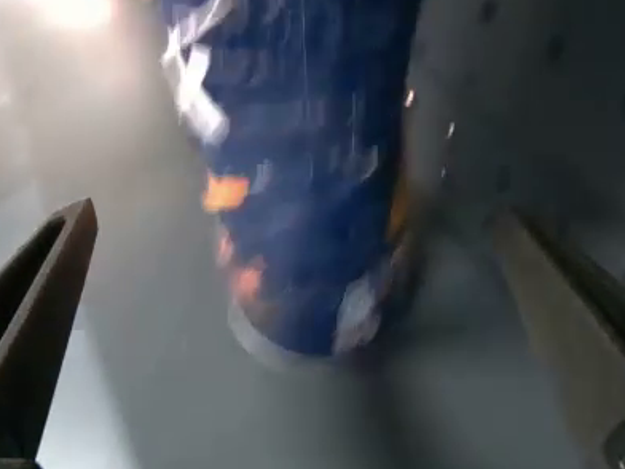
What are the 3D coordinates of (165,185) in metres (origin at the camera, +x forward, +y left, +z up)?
(0.268, 0.078, 0.025)

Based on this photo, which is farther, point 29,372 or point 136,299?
point 136,299

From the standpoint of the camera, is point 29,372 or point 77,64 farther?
point 77,64

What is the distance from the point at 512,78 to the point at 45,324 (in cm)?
15.8

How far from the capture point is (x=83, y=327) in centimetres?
22.6

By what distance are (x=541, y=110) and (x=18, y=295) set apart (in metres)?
0.158

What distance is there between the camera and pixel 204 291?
23.5 centimetres

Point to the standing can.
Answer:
[295,155]

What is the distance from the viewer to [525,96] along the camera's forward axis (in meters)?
0.176

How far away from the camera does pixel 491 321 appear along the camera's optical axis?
0.732 feet

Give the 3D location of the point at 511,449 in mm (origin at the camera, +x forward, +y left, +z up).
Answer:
(193, -69, -76)

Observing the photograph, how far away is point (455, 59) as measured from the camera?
0.651 ft

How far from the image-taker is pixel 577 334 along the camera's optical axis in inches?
3.78

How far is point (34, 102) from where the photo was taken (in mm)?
308

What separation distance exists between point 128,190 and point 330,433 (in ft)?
0.519

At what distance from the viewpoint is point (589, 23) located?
146mm

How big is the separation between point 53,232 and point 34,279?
15 mm
